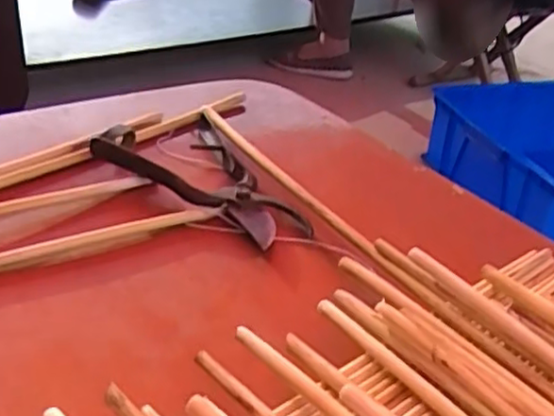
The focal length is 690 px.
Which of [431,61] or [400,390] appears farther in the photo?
[431,61]

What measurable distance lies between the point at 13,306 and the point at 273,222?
194mm

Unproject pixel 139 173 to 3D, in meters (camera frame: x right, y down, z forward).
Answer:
(-0.111, -0.028, 0.556)

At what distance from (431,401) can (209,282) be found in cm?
17.4

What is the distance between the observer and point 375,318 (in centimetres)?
41.4

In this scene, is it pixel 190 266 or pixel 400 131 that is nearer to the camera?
pixel 190 266

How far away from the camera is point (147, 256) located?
0.487m

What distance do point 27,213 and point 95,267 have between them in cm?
7.3

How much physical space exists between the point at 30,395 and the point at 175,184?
217 millimetres

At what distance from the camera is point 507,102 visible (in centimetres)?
151.1

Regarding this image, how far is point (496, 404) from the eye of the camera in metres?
0.337

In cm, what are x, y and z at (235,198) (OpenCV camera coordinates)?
(-3.2, -0.8, 53.4)

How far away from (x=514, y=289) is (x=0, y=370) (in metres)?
0.307

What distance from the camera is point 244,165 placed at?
1.925ft

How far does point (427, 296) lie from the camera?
448 millimetres

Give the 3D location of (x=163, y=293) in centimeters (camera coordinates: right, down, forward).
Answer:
(-7.5, 5.7, 45.7)

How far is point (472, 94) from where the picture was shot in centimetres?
151.0

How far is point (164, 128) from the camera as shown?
0.628m

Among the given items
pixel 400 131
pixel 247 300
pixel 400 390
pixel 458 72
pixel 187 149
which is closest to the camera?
pixel 400 390

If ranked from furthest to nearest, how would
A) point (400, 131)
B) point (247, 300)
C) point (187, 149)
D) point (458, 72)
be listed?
point (458, 72) → point (400, 131) → point (187, 149) → point (247, 300)

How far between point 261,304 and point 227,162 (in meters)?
0.175

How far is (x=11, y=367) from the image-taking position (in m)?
0.386
